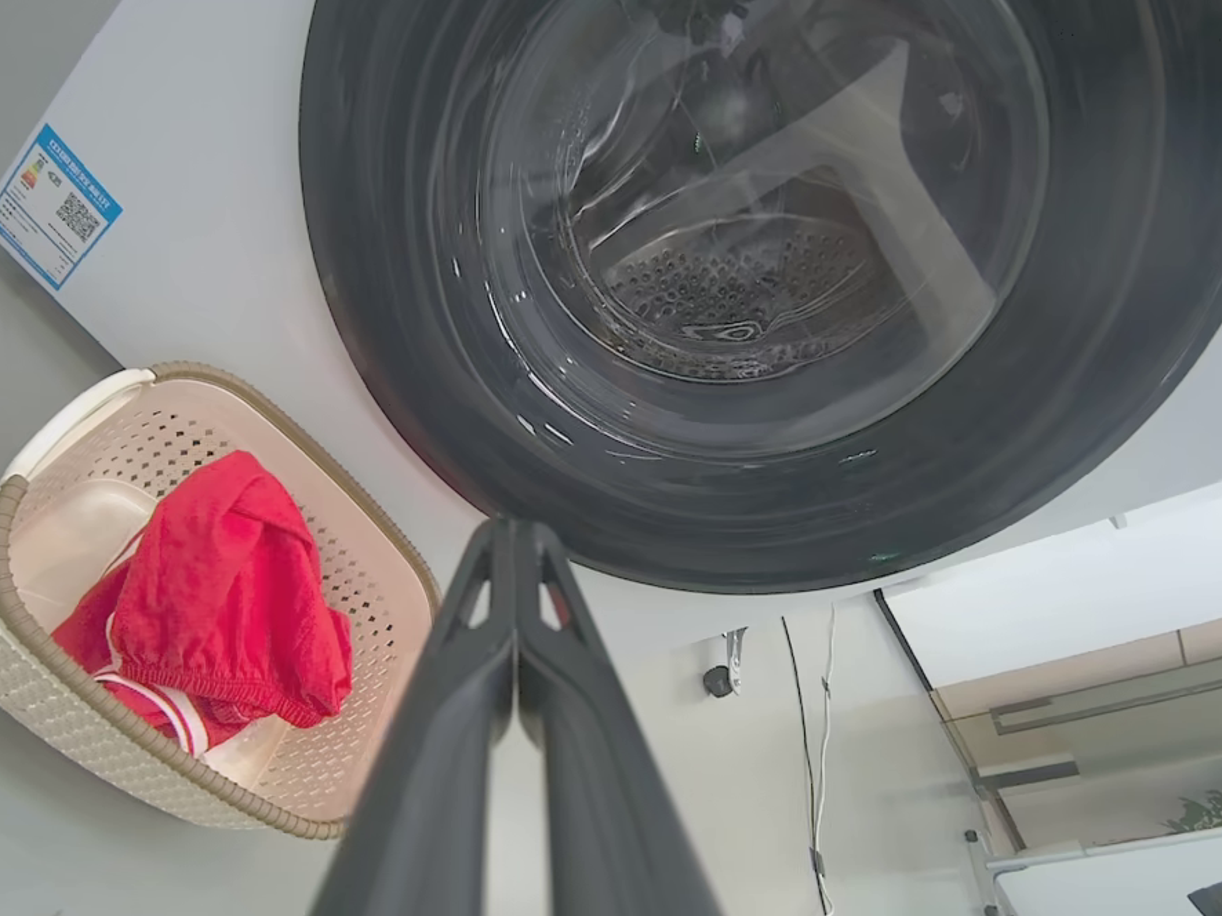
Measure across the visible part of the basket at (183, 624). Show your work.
Physical span ≈ 24.0 cm
Edges: (106, 780), (287, 418)
Apparent span = √((287 − 106)² + (780 − 418)²) = 405 px
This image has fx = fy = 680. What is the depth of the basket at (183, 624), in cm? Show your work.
Depth = focal length × physical span / apparent span = 680 × 24.0 / 405 = 40.3 cm
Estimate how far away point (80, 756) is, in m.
0.360
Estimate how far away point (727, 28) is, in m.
0.348
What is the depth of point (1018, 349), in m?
0.356
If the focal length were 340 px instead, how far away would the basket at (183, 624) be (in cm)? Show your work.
Depth = focal length × physical span / apparent span = 340 × 24.0 / 405 = 20.1 cm
